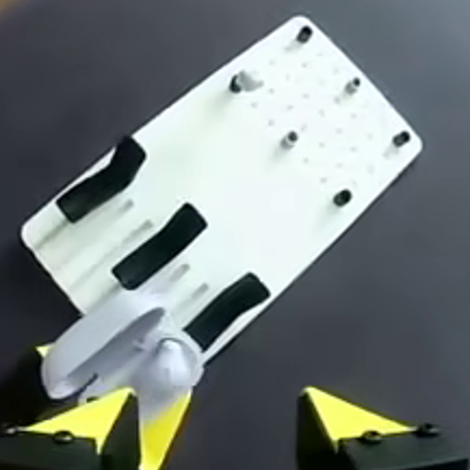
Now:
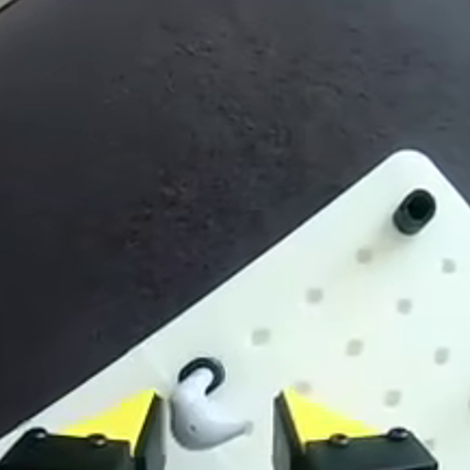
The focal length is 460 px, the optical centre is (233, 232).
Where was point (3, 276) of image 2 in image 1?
[137, 63]
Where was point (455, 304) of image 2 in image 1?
[327, 70]
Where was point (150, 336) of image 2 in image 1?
[213, 80]
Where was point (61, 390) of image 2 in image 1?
[175, 104]
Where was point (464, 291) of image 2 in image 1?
[329, 66]
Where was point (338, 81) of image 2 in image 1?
out of view
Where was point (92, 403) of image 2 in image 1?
[193, 104]
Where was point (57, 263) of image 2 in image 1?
[166, 56]
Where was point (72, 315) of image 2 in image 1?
[177, 74]
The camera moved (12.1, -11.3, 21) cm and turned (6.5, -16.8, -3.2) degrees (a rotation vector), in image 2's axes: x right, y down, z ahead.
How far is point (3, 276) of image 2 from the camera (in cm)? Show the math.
In image 1: (137, 63)
Lens distortion: too large to triangulate
Depth by eye ≈ 15.6 cm
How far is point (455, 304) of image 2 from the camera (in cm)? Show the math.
In image 1: (327, 70)
Lens distortion: too large to triangulate
Depth by eye ≈ 13.2 cm
